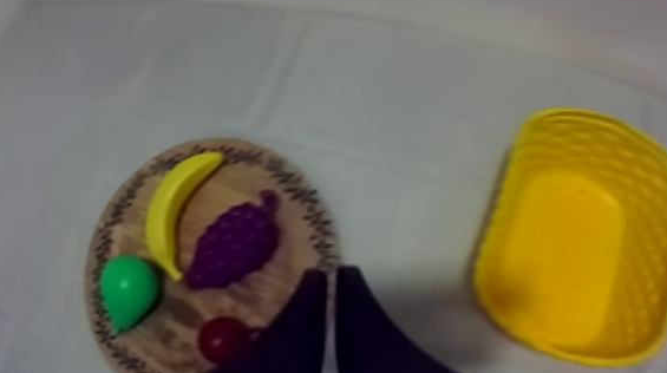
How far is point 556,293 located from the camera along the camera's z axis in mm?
407

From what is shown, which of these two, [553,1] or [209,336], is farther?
[553,1]

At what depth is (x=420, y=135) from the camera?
1.644 feet

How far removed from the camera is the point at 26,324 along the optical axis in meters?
0.491

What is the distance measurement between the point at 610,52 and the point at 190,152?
0.527 metres

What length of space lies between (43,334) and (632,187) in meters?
0.712

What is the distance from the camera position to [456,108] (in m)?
0.509

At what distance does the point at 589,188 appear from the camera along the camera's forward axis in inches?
17.30

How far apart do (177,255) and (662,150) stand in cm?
51.0

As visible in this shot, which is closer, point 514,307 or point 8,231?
point 514,307

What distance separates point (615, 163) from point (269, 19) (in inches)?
18.78

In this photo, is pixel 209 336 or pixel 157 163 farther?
pixel 157 163

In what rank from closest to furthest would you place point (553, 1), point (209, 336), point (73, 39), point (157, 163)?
point (209, 336) < point (553, 1) < point (157, 163) < point (73, 39)

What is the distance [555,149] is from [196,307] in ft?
1.333

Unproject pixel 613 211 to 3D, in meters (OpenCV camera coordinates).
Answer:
(0.299, 0.026, 0.426)

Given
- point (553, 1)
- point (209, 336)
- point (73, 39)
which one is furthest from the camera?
point (73, 39)

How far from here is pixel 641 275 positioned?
0.360 m

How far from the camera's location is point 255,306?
1.476 ft

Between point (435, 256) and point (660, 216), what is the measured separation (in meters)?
0.234

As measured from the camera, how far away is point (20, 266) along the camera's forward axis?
1.731 ft

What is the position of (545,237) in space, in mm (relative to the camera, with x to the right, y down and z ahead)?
(216, 52, 430)

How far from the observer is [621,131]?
363 mm

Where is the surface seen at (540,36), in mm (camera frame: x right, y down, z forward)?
(253, -188, 504)
